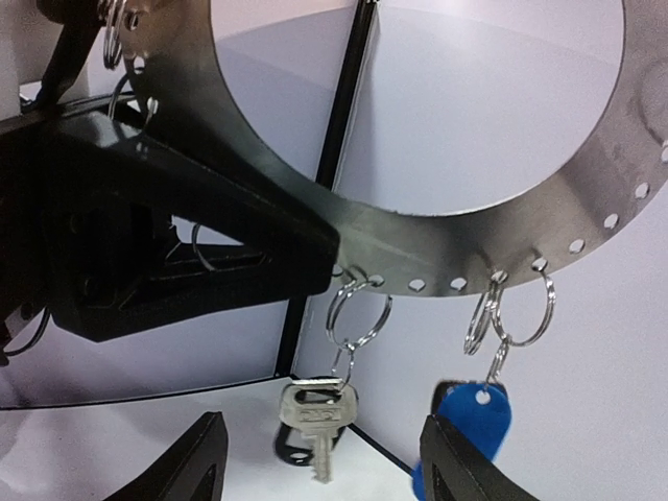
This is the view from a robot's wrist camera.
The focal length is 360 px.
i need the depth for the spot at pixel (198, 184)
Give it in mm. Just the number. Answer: 77
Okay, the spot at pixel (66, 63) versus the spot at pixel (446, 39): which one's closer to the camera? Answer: spot at pixel (66, 63)
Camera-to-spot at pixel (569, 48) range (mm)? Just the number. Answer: 417
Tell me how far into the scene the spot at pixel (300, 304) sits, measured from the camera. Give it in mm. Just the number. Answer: 873
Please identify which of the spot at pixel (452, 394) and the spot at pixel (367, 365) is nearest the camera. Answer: spot at pixel (452, 394)
